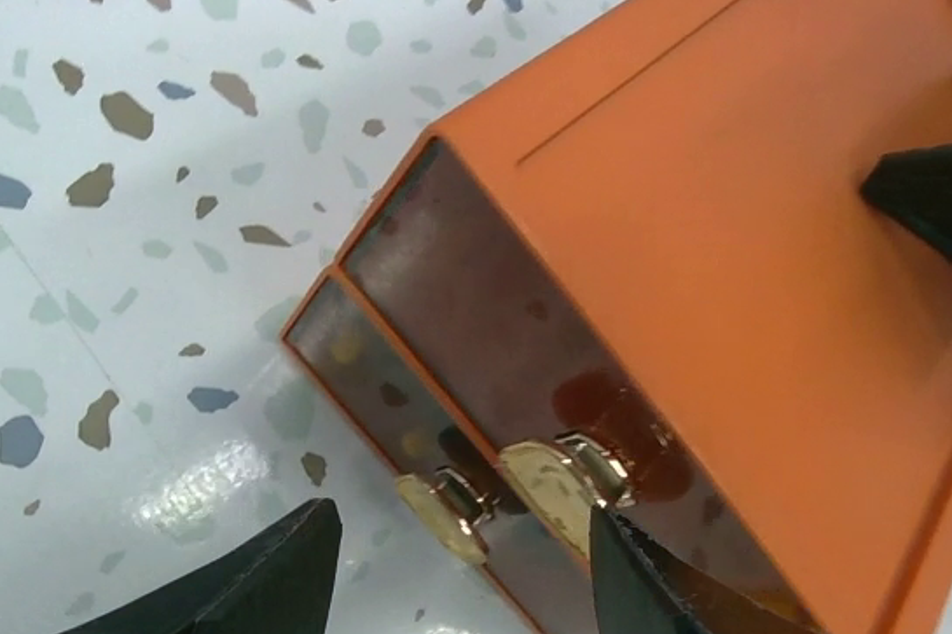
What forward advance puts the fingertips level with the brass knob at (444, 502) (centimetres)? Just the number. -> 4.2
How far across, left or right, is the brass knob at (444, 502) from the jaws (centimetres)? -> left: 0.9
